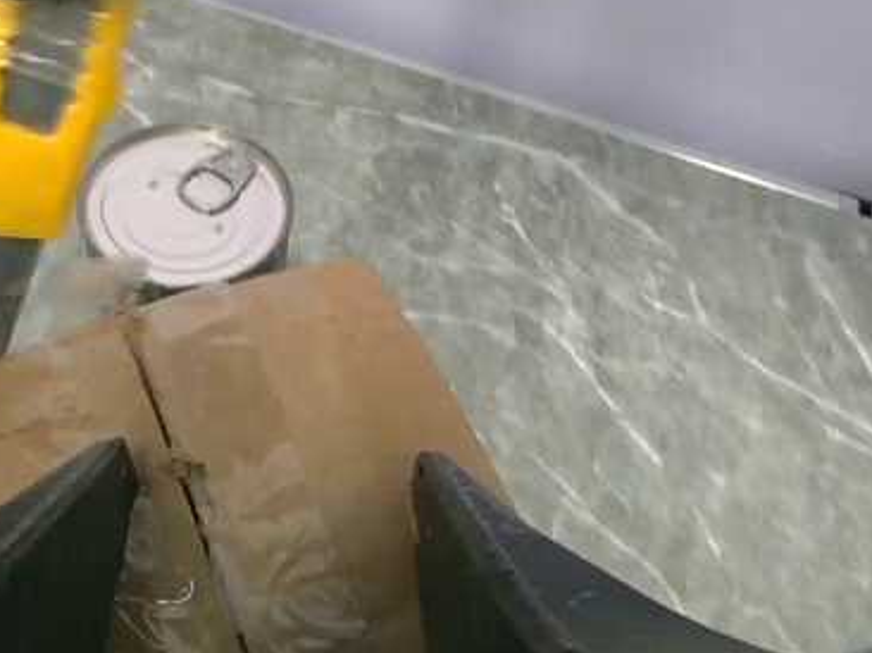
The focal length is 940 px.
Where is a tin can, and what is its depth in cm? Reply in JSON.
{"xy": [191, 203], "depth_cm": 32.6}
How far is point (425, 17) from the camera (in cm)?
55.1
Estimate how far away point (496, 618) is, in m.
0.084
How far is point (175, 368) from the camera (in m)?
0.165
